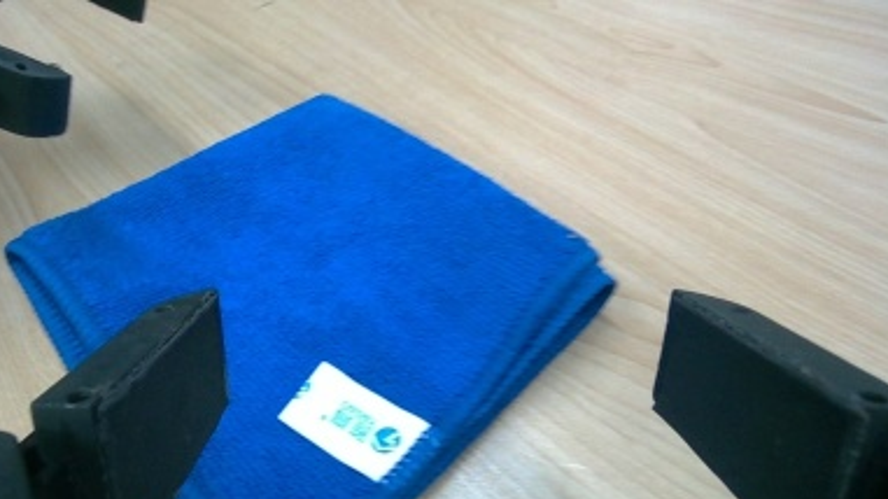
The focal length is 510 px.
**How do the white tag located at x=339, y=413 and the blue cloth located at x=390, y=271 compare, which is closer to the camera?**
The white tag.

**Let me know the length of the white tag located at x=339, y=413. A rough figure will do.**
Roughly 3 cm.

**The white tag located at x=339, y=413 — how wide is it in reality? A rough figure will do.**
Roughly 2 cm.

